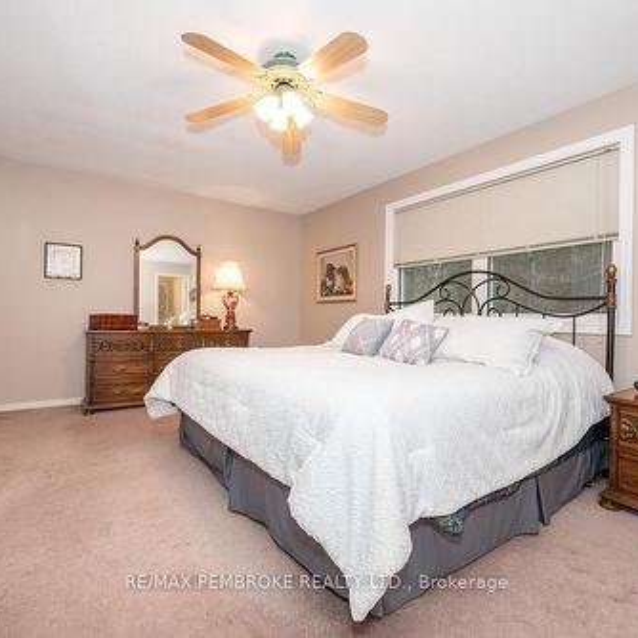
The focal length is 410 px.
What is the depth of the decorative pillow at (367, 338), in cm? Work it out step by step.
Endpoints: (341, 350), (393, 320)
Actual span ~ 42.3 cm
Span in the image = sqrt((393 - 341)**2 + (350 - 320)**2) = 60 px
Distance from the camera = focal length * actual span / span in the image = 410 * 42.3 / 60 = 289.1 cm
